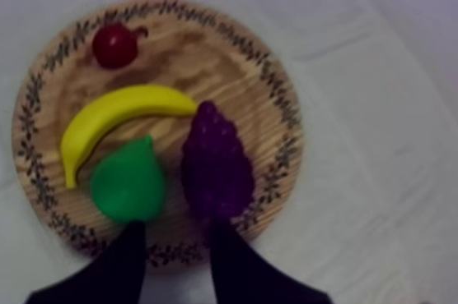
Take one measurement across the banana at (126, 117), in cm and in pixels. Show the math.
True size ~ 12.2 cm
Endpoints: (61, 158), (173, 89)
Size in the image = sqrt((173 - 61)**2 + (158 - 89)**2) = 132 px
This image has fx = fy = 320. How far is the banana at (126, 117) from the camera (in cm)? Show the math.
Distance from the camera = focal length * true size / size in the image = 320 * 12.2 / 132 = 29.6 cm
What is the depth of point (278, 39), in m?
0.359
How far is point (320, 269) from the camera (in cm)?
30.6
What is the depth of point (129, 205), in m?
0.244
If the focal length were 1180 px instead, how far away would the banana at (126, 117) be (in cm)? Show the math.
Distance from the camera = focal length * true size / size in the image = 1180 * 12.2 / 132 = 109.1 cm
